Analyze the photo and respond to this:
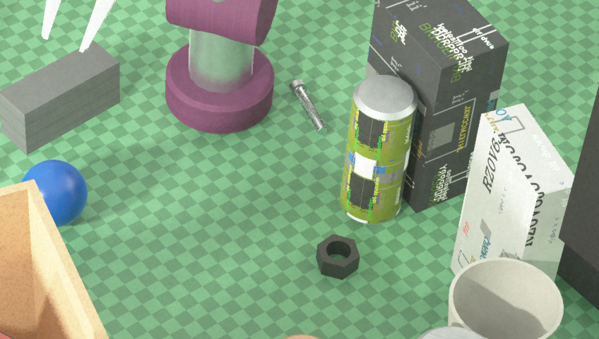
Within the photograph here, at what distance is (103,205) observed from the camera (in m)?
1.512

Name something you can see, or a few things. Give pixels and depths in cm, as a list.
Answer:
- block [59, 97]: 153.2 cm
- bolt [307, 105]: 159.8 cm

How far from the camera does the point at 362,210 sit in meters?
1.503

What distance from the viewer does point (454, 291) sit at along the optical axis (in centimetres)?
133.4

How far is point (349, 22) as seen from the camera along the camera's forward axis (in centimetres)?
169.6

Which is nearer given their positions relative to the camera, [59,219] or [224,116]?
[59,219]

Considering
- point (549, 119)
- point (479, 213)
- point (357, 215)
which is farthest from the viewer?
point (549, 119)

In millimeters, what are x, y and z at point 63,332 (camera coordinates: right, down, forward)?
(-165, 114, 1240)

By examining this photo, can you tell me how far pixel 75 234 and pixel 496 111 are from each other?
0.376 m

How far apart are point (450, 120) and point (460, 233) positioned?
94 mm

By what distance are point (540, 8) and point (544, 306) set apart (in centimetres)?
46.2

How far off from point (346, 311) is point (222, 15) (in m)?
0.269

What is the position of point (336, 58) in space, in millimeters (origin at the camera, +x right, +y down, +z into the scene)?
(35, -104, 1660)

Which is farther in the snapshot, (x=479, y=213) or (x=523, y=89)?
(x=523, y=89)

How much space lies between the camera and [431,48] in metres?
1.422

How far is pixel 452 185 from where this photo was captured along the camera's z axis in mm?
1532

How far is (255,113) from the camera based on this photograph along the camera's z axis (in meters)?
1.574

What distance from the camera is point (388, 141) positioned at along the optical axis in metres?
1.440
